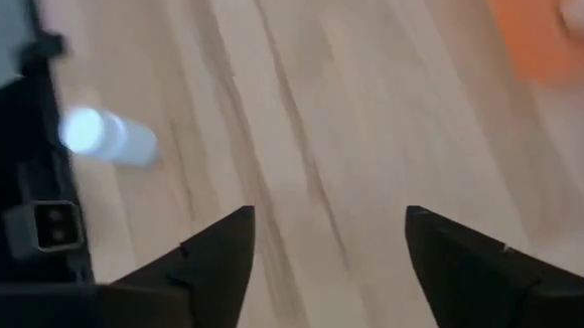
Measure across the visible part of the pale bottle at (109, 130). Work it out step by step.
Real size ≈ 3.8 cm
Edges: (103, 159), (114, 114)
Size in pixels = √((114 - 103)² + (159 - 114)²) = 46 px
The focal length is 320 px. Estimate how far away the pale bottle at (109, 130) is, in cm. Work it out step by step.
Distance = focal length × real size / size in pixels = 320 × 3.8 / 46 = 26.4 cm
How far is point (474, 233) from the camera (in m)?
0.079
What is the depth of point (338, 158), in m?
0.278
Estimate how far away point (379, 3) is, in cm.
29.2
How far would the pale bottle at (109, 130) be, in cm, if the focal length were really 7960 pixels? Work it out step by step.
Distance = focal length × real size / size in pixels = 7960 × 3.8 / 46 = 657.6 cm
